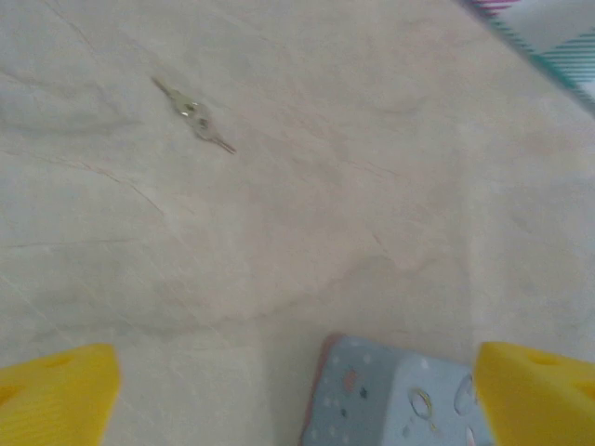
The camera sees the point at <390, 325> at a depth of 287 mm.
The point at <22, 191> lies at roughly 184 mm from the camera.
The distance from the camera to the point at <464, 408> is 212 mm.
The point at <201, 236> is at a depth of 224 mm.
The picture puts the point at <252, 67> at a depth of 249 mm.
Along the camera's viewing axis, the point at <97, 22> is 206 mm out.
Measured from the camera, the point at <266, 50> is 255 mm away.
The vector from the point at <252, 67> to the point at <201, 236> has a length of 121 mm.
